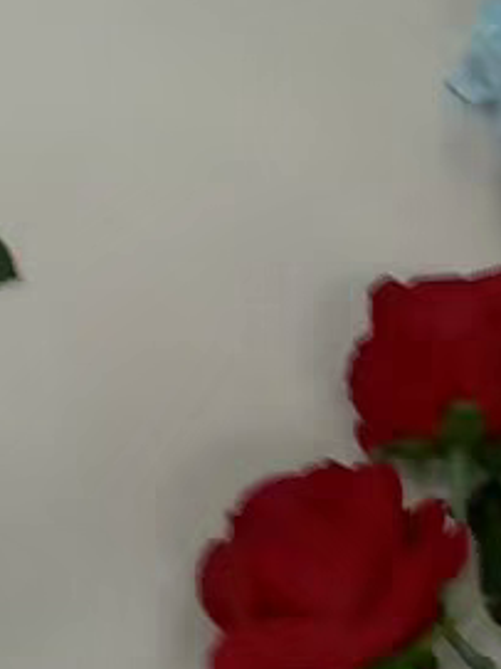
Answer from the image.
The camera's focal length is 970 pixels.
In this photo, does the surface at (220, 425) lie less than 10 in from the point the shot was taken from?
no
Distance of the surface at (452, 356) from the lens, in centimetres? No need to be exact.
approx. 34 cm
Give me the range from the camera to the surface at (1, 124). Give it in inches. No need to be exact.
approx. 18 in
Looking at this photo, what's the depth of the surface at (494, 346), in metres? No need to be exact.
approx. 0.34 m
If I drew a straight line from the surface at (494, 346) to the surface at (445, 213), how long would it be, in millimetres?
approx. 144 mm
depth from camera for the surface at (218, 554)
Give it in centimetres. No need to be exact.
approx. 30 cm
